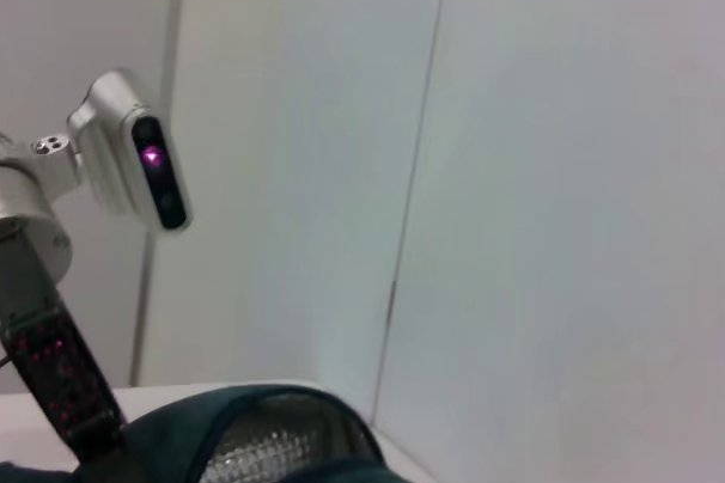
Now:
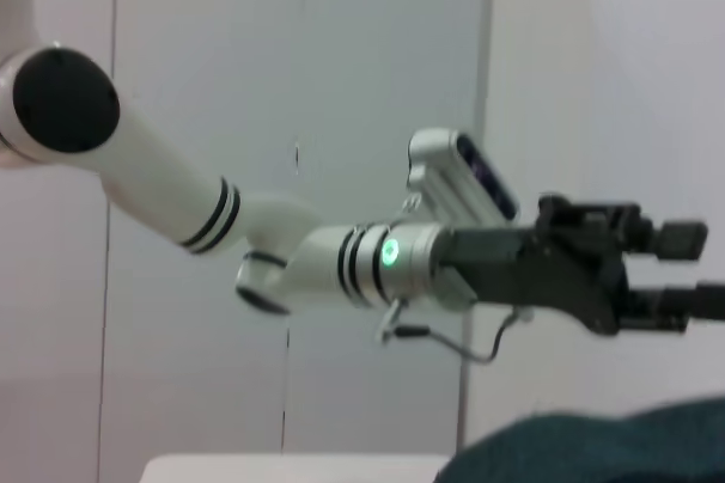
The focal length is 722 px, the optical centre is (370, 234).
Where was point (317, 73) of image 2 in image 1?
out of view
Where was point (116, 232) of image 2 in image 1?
out of view
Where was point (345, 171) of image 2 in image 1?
[3, 42]
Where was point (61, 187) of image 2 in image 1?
out of view
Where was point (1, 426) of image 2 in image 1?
out of view
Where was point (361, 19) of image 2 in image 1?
out of view
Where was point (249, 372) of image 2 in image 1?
out of view
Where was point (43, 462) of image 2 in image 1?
out of view
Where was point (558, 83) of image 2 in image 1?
out of view
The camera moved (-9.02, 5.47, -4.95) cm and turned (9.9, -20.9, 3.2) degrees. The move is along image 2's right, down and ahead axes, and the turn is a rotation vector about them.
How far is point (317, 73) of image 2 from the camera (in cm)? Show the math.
Match in image 1: out of view, so can't triangulate
Depth by eye ~ 144.1 cm
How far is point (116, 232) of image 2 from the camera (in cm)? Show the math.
Match in image 1: out of view, so can't triangulate
Depth by eye ~ 144.1 cm
